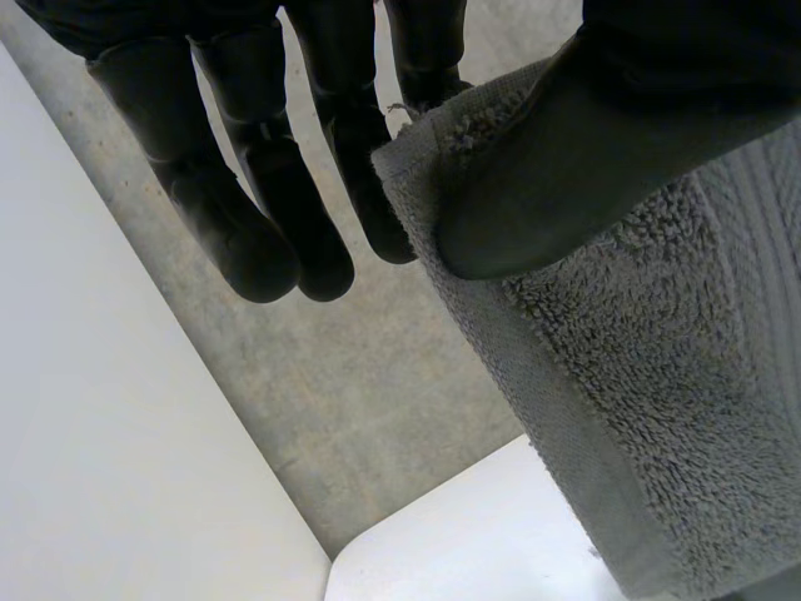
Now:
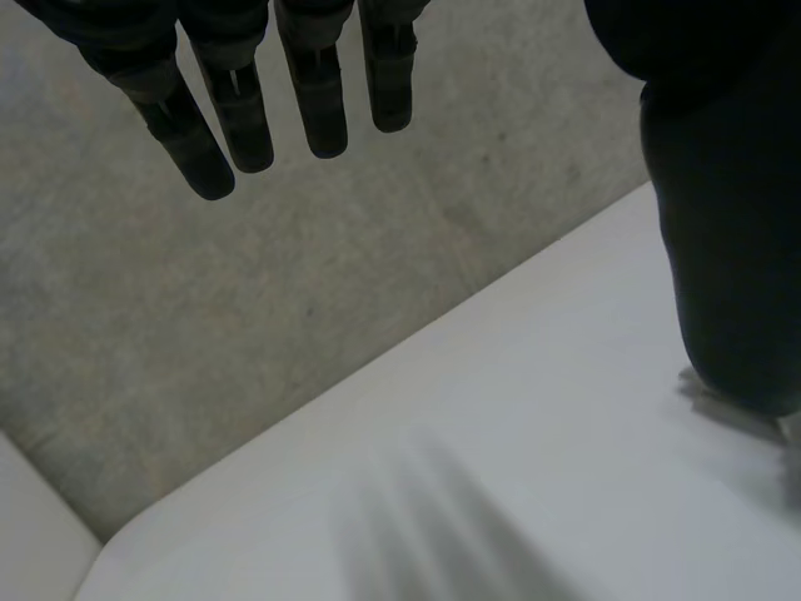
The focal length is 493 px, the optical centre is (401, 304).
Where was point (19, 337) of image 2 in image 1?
[274, 376]
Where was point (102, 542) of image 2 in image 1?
[330, 558]
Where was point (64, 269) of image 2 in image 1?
[308, 321]
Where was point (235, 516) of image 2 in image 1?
[466, 544]
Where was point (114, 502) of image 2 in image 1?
[338, 522]
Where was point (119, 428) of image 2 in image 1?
[344, 457]
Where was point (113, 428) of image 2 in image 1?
[340, 457]
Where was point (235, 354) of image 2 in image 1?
[442, 396]
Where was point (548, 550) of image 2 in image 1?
out of view
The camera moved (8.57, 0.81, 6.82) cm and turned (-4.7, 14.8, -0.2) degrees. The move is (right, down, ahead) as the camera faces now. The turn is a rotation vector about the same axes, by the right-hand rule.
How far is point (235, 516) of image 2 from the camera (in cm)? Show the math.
Same point in image 1: (466, 544)
Lens distortion: small
Corrected for the turn = (466, 544) rotated by (4.7, -14.8, 0.2) degrees = (337, 496)
Disparity in x = 337 - 235 = 102 px
Pixels from centre = 337 - 401 = -64 px
Depth = (focal length * move right - pixels from centre * move ahead) / disparity = (493 * 8.57 - (-64) * 6.82) / 102 = (4225.01 - (-436.48)) / 102 = 4661.49 / 102 = 45.7 cm
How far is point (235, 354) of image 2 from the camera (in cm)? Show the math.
Same point in image 1: (442, 396)
Lens distortion: small
Corrected for the turn = (442, 396) rotated by (4.7, -14.8, 0.2) degrees = (314, 355)
Disparity in x = 314 - 235 = 79 px
Pixels from centre = 314 - 401 = -87 px
Depth = (focal length * move right - pixels from centre * move ahead) / disparity = (493 * 8.57 - (-87) * 6.82) / 79 = (4225.01 - (-593.34)) / 79 = 4818.35 / 79 = 61.0 cm
